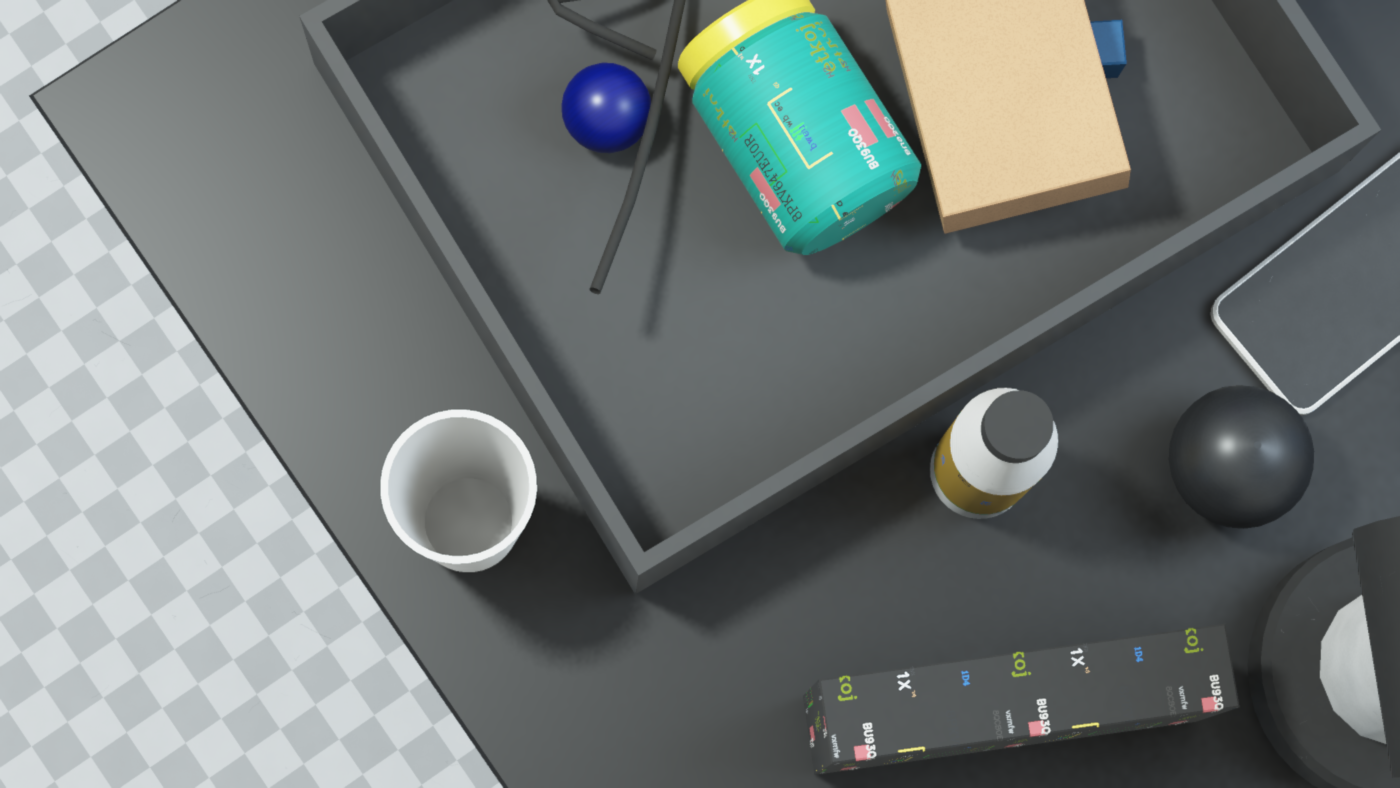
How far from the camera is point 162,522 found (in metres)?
2.063

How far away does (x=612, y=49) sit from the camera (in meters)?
1.400

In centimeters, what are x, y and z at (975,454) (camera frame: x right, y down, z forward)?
(12.1, 2.7, 127.0)

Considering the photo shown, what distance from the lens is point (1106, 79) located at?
1.407 metres

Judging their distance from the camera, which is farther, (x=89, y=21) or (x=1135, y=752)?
(x=89, y=21)

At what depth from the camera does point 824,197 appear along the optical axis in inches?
51.86

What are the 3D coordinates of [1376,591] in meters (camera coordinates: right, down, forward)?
(0.278, 0.081, 1.190)

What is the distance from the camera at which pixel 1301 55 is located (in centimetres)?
135.2

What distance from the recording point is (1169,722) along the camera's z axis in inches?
51.99

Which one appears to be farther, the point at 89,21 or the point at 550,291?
the point at 89,21

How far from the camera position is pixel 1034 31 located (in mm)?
1354

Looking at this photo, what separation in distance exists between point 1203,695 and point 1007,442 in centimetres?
14.3

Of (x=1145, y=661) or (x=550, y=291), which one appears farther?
(x=550, y=291)

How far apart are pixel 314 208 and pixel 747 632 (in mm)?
289

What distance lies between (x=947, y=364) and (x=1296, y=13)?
23.0 cm

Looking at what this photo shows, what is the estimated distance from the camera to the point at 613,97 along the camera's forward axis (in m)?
1.352

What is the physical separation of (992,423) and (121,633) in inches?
38.45
